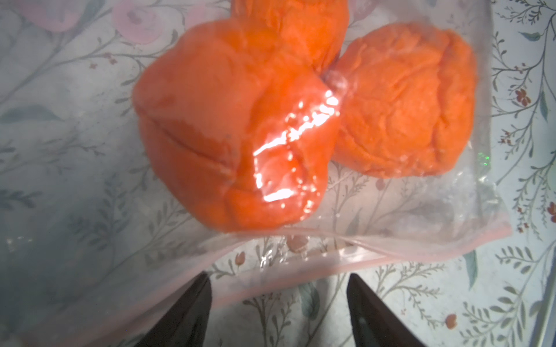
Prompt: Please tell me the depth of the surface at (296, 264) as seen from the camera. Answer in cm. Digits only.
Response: 10.8

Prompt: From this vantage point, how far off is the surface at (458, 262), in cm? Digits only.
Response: 12.5

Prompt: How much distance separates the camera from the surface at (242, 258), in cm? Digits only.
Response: 10.4

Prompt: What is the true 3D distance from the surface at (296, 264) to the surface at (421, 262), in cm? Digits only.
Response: 8.0

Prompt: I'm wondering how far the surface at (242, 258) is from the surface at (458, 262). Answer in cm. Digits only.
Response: 13.7

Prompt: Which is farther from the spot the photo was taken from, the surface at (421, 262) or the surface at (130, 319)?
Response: surface at (421, 262)

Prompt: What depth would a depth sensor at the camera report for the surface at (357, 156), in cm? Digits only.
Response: 9.4

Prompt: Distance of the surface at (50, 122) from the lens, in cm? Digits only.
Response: 10.2

